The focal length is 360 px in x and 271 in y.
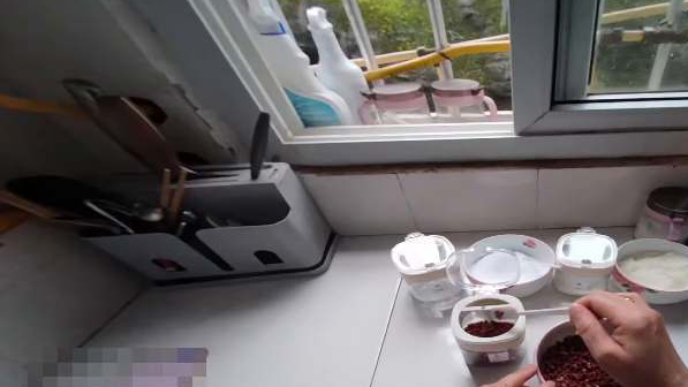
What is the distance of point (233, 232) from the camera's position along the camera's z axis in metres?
0.552

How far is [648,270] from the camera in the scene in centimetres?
34.4

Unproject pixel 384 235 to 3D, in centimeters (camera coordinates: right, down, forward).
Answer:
(5.8, 9.1, 65.4)

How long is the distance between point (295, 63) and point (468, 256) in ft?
1.384

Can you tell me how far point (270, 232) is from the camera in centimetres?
54.7

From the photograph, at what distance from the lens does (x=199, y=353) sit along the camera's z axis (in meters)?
0.504

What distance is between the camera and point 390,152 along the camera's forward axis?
21.49 inches

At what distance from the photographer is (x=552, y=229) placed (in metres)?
0.516

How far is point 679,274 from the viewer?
315 mm

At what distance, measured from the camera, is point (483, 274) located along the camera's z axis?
0.425 metres

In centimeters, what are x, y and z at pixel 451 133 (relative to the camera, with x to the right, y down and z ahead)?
(13.8, -11.5, 52.6)

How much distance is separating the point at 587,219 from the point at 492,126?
0.793 ft

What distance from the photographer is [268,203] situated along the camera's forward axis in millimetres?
542

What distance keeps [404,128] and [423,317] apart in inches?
13.69

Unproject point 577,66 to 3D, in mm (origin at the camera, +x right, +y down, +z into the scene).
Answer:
(278, -225, 432)
